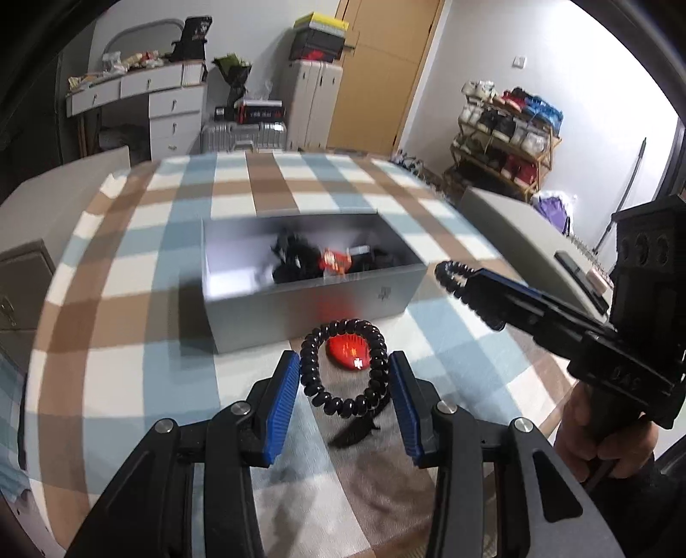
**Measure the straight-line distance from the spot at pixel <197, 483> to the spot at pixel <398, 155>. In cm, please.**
243.2cm

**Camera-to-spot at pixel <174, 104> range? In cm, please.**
97.1cm

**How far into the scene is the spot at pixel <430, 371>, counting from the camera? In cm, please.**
22.1cm

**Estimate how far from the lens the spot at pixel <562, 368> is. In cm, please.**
25.9cm

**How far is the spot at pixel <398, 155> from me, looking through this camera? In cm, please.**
206.3cm

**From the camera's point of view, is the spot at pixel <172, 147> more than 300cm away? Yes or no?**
no

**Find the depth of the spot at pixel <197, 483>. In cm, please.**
11.3cm

